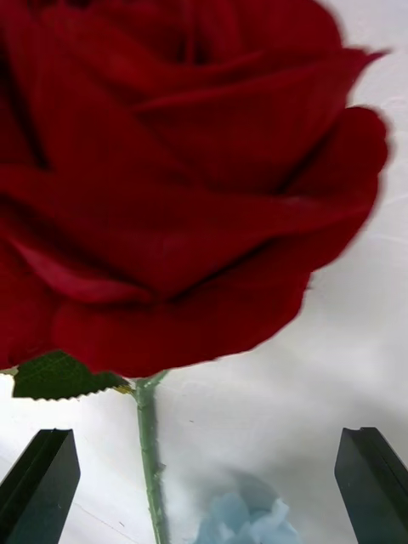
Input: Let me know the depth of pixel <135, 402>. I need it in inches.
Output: Pixel <135, 402> appears at a camera distance of 6 inches.
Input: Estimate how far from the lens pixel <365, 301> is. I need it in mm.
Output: The distance between the lens and pixel <365, 301> is 102 millimeters.
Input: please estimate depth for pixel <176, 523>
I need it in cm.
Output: Relative to the camera, pixel <176, 523> sits at a depth of 20 centimeters.
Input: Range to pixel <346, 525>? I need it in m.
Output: Pixel <346, 525> sits 0.15 meters from the camera.
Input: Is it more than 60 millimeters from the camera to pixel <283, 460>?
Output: Yes
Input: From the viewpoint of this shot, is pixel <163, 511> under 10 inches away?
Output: Yes
